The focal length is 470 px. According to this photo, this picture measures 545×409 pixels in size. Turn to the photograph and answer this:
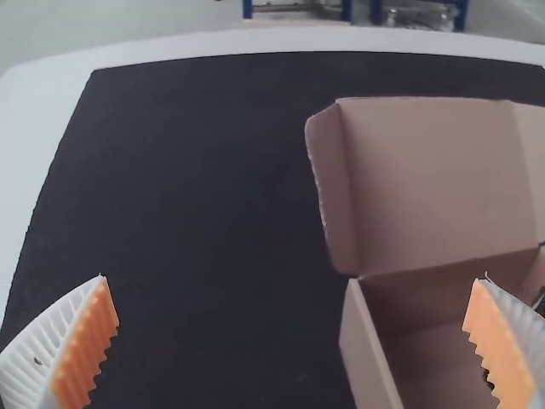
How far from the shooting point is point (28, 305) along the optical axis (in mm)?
381

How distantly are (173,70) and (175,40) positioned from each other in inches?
5.80

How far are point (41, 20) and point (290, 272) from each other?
4066mm

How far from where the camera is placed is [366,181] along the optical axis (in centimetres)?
32.3

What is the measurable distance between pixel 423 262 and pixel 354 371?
95 mm

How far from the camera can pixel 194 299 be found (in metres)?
0.402

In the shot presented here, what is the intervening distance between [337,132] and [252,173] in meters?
0.233

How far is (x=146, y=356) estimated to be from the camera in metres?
0.357

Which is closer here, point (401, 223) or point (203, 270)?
point (401, 223)

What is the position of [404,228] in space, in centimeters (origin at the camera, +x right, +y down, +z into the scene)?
(7.8, 1.1, 32.4)

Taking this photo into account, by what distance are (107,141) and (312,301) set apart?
0.359 meters

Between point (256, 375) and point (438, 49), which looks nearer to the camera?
point (256, 375)

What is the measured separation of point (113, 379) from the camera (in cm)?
33.7

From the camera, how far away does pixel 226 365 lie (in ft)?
1.169

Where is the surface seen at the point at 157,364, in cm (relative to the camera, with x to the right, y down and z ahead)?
(-11.1, 12.3, 35.2)

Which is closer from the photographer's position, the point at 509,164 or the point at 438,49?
the point at 509,164

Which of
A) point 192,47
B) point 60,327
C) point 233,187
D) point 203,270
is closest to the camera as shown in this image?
point 60,327

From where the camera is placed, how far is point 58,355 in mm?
89

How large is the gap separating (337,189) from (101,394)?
247 mm

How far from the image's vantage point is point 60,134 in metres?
0.593

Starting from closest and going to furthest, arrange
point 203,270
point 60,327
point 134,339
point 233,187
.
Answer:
point 60,327 < point 134,339 < point 203,270 < point 233,187

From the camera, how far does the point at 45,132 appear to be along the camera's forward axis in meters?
0.598

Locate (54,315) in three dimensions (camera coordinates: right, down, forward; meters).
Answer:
(-0.060, 0.026, 0.101)
